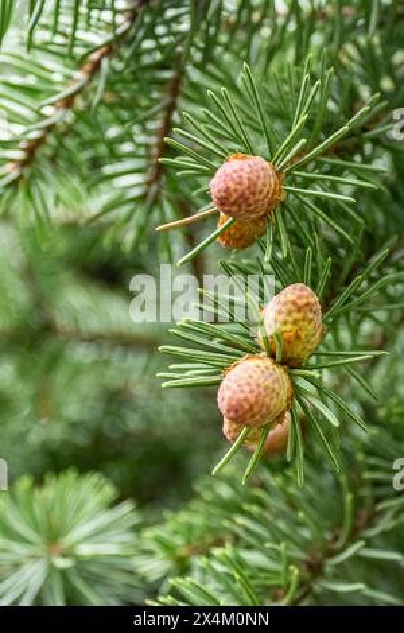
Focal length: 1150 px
**please estimate depth for the cone cluster @ (271, 377)
[1] 152 mm [2] 237 mm**
[2] 237 mm

**What's the camera-distance offset of the surface at (128, 10) beyond the immature seed cone @ (294, 323)?
[1] 8 mm [2] 73 mm [3] 35 mm [4] 17 mm**
[2] 73 mm

**Could you tell me how far apart the cone cluster @ (271, 377) and the immature seed cone @ (294, 323) really are?**
13 mm

